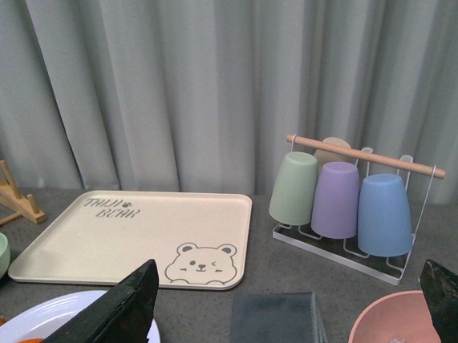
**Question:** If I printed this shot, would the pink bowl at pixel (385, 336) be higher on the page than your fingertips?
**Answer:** No

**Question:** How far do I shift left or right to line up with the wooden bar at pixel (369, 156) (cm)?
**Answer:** Right 16.8 cm

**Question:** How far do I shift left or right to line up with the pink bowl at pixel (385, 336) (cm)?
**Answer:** Right 14.0 cm

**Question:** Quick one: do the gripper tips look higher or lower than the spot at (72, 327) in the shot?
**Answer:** Higher

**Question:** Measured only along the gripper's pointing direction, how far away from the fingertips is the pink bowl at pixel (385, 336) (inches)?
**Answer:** 6.4 in

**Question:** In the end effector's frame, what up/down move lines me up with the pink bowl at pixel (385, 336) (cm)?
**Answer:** Down 25.6 cm

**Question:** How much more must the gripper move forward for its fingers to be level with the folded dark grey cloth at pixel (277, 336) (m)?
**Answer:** 0.188 m

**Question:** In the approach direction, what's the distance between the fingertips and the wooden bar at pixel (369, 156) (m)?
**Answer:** 0.395 m

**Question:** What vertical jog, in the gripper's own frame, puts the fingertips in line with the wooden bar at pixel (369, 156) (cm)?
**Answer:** Down 12.9 cm

